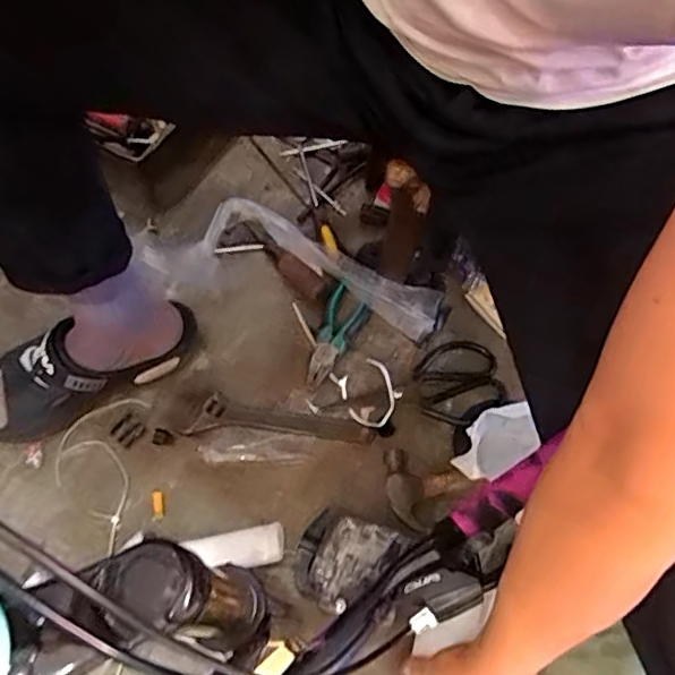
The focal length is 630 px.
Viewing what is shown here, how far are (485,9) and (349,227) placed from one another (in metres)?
0.551

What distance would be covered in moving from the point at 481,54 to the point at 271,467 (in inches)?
19.88

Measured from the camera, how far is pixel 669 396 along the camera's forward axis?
0.292 metres

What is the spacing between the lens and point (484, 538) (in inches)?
18.32

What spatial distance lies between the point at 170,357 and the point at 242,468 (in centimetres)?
16.6

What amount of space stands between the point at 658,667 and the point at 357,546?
30.0 centimetres

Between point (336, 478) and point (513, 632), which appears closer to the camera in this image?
point (513, 632)

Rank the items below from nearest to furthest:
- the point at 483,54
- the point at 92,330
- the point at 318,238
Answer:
the point at 483,54, the point at 92,330, the point at 318,238

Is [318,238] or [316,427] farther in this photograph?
[318,238]

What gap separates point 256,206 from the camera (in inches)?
33.77

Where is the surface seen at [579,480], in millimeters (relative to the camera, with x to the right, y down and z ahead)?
(134, 79, 349)

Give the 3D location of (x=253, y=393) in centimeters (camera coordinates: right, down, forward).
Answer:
(-10.4, 6.9, 78.0)

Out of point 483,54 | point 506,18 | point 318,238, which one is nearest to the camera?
point 506,18

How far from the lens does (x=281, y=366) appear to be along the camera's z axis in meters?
0.804

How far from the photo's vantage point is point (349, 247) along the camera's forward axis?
868mm

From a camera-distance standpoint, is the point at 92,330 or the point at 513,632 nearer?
the point at 513,632

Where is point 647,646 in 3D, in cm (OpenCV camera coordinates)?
(22.1, 22.0, 44.9)

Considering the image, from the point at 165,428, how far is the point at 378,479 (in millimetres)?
260

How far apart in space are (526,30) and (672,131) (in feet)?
0.580

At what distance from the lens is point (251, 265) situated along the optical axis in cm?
89.6

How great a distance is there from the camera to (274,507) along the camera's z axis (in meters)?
0.715

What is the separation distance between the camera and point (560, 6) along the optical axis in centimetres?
30.1

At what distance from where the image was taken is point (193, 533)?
28.03 inches
